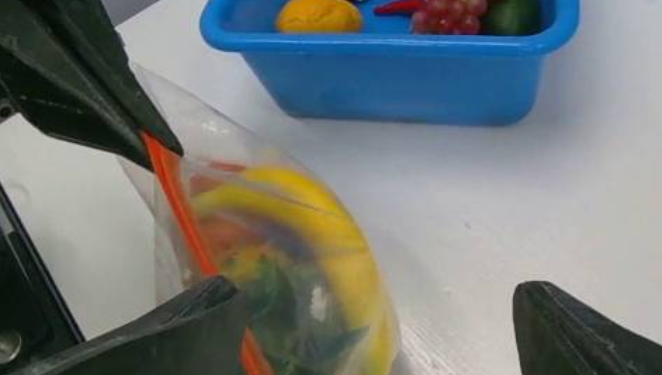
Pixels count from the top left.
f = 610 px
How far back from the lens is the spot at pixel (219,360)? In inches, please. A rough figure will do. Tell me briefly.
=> Approximately 5 in.
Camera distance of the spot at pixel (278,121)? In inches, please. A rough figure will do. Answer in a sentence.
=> Its depth is about 24 in.
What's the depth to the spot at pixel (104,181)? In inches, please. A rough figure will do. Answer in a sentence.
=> It's about 25 in away.
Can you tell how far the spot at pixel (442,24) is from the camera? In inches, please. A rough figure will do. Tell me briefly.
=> 22 in.
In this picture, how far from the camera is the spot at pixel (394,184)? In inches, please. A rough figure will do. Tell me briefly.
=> About 21 in from the camera.
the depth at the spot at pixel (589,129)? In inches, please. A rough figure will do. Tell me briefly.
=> Approximately 21 in.
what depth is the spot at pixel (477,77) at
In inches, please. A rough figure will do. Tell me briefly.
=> About 19 in.
